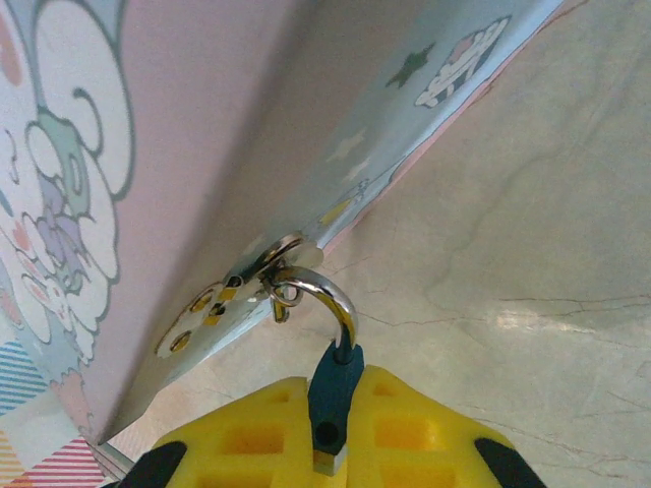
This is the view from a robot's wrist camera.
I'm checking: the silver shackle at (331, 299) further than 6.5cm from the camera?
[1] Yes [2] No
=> [1] Yes
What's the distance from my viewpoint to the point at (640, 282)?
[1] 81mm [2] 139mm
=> [1] 81mm
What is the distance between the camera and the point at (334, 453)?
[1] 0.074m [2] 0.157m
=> [1] 0.074m
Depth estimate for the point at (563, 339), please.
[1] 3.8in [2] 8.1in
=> [1] 3.8in
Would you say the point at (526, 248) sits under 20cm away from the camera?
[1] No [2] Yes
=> [2] Yes
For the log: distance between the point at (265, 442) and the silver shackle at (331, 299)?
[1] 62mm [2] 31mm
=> [2] 31mm
